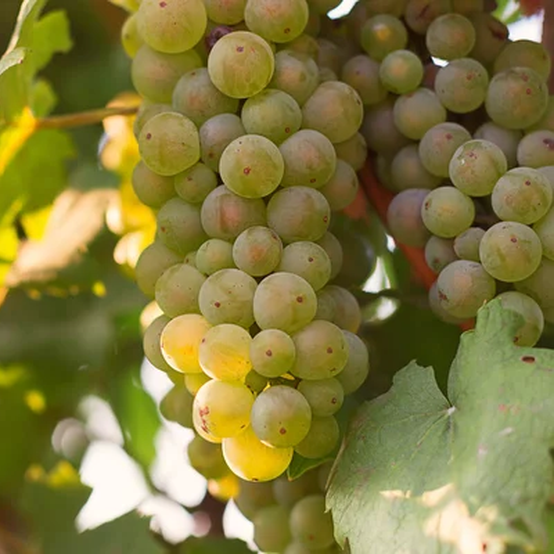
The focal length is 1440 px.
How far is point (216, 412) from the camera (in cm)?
29.5
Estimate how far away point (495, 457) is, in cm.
27.5
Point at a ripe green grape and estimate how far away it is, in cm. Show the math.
Position in the image: (241, 64)
Edges: (222, 90), (261, 38)
Span in pixels = sqrt((261 - 222)**2 + (90 - 38)**2) = 65 px
Real span ~ 1.4 cm
Depth = focal length * real span / span in pixels = 1440 * 1.4 / 65 = 31.0 cm
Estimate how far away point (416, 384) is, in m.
0.309
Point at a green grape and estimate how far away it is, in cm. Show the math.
Position in the image: (161, 72)
Edges: (133, 85), (198, 56)
Span in pixels = sqrt((198 - 133)**2 + (85 - 56)**2) = 71 px
Real span ~ 1.6 cm
Depth = focal length * real span / span in pixels = 1440 * 1.6 / 71 = 32.5 cm
